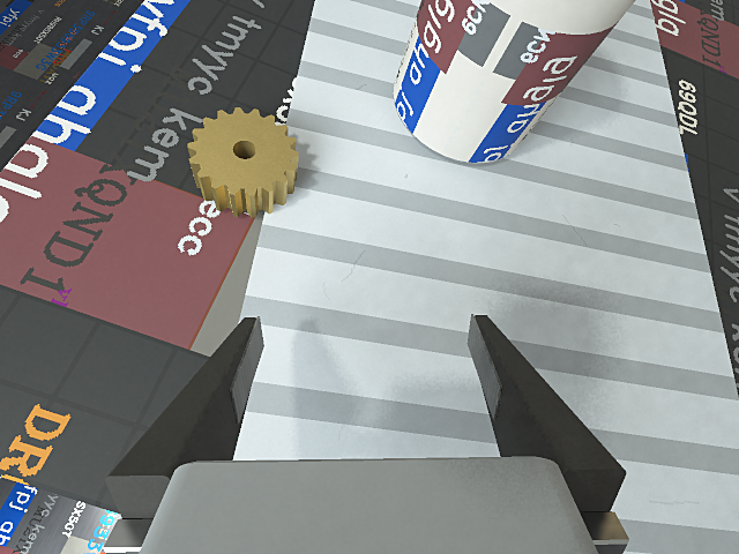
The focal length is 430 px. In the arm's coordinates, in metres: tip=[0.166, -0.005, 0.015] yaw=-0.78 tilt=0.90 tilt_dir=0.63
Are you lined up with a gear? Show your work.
Gear: at (244, 176)
Spot straight below the gripper: (348, 352)
Error right in the picture ≈ -0.045 m
Error up in the picture ≈ 0.065 m
Picture right, in the arm's axes = (cos(yaw), sin(yaw)) = (cos(-0.78), sin(-0.78)) = (0.711, -0.703)
Picture up, in the arm's axes = (-sin(yaw), cos(yaw)) = (0.703, 0.711)
Move = error right × picture right + error up × picture up = -0.045 × (0.711, -0.703) + 0.065 × (0.703, 0.711) = (0.014, 0.078) m
Goal = tip + move = (0.166, -0.005) + (0.014, 0.078) = (0.180, 0.073) m
Distance to move = √(0.014² + 0.078²) = 0.079 m
Lined up (within 0.02 m)? 0.079 ≥ 0.02, so no
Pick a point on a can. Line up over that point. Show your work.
Can: at (493, 69)
Spot straight below the gripper: (348, 352)
Error right in the picture ≈ 0.046 m
Error up in the picture ≈ 0.098 m
Picture right, in the arm's axes = (cos(yaw), sin(yaw)) = (cos(-0.78), sin(-0.78)) = (0.711, -0.703)
Picture up, in the arm's axes = (-sin(yaw), cos(yaw)) = (0.703, 0.711)
Move = error right × picture right + error up × picture up = 0.046 × (0.711, -0.703) + 0.098 × (0.703, 0.711) = (0.102, 0.037) m
Goal = tip + move = (0.166, -0.005) + (0.102, 0.037) = (0.268, 0.032) m
Distance to move = √(0.102² + 0.037²) = 0.109 m
Lined up to begin with (within 0.02 m)? 0.109 ≥ 0.02, so no
